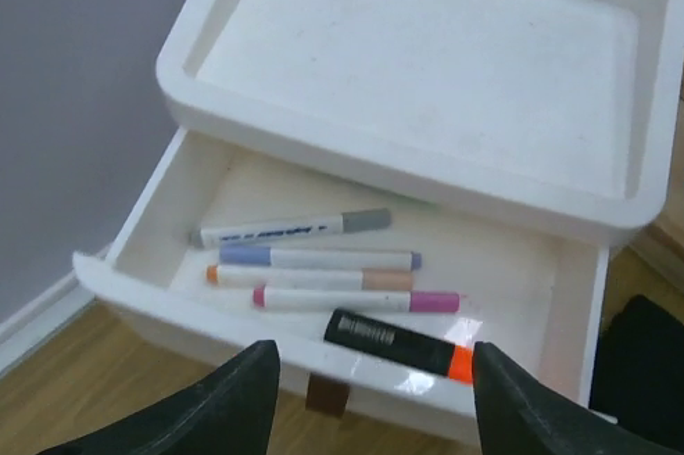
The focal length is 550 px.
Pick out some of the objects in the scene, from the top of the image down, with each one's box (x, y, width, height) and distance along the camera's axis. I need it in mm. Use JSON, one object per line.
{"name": "white plastic drawer unit", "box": [75, 130, 533, 313], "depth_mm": 346}
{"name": "blue marker", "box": [190, 208, 201, 40], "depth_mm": 332}
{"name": "orange marker", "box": [207, 265, 206, 26], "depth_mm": 317}
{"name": "pink marker", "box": [253, 287, 208, 27], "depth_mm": 316}
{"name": "orange marker", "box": [323, 309, 150, 75], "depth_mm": 310}
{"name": "orange object", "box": [447, 345, 26, 39], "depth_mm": 306}

